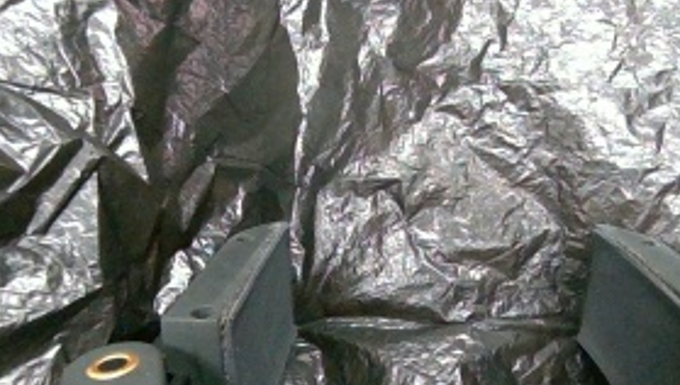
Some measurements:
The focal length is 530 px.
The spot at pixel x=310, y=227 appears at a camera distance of 0.11 m.
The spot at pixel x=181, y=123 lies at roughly 0.11 m from the camera.
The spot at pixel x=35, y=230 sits 0.11 m from the camera.
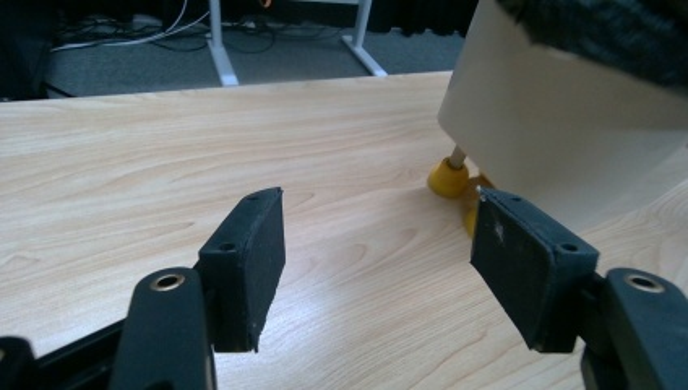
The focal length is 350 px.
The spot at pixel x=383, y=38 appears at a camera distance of 2.17 m.
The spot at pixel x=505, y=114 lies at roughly 0.22 m from the camera.
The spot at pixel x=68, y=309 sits 0.21 m from the camera.
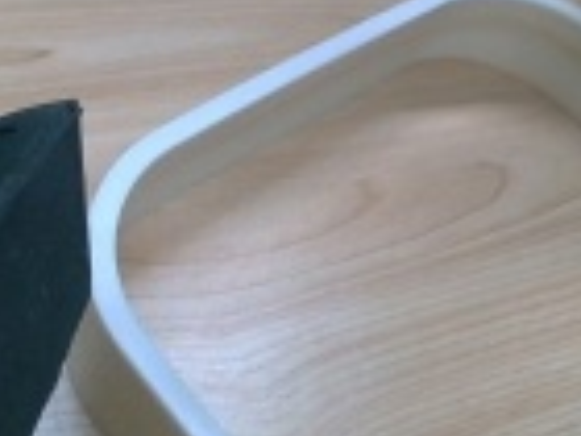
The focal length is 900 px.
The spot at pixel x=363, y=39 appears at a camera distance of 0.23 m.
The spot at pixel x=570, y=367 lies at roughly 0.22 m from the camera.
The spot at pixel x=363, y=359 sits 0.21 m from the camera.
